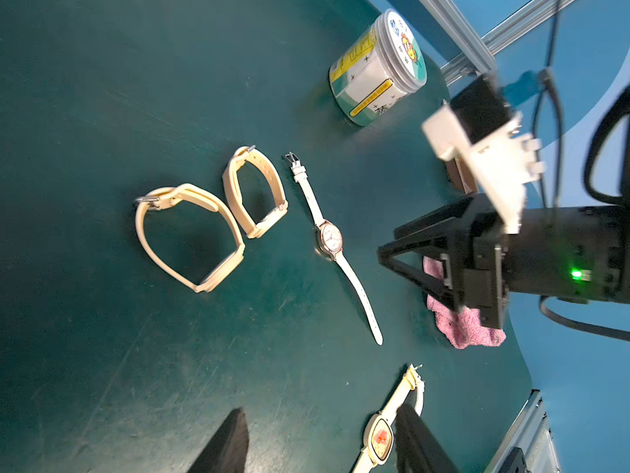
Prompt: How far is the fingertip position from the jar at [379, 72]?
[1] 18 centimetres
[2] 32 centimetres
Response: 2

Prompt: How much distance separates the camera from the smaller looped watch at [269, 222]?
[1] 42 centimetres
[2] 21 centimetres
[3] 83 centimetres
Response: 2

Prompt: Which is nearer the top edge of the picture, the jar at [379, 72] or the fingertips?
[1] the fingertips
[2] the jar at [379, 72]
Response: 2

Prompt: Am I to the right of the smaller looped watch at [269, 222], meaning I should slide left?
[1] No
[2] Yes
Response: 2

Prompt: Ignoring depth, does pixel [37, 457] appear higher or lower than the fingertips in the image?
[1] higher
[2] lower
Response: 2

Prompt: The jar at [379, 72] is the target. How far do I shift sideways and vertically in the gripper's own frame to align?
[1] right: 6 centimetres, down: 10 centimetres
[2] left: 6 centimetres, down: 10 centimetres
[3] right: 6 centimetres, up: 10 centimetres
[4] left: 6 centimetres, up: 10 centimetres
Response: 3

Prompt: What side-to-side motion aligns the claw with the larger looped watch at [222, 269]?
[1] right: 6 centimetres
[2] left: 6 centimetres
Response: 2

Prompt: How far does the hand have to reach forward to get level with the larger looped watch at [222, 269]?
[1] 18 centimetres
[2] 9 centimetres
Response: 2

